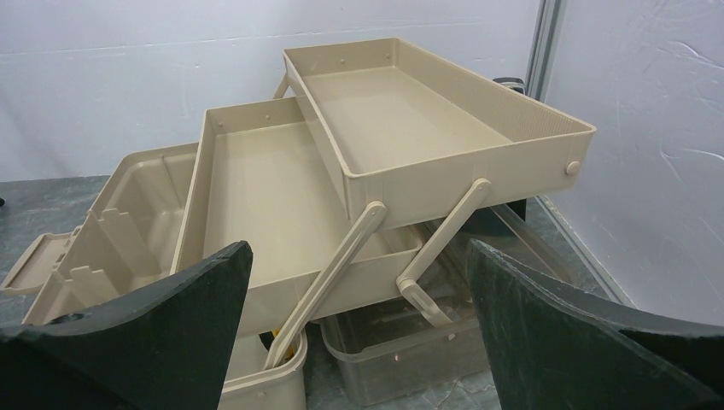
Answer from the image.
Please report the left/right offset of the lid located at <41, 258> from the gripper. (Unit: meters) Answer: left 0.33
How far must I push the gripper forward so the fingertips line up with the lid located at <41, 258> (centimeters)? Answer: 12
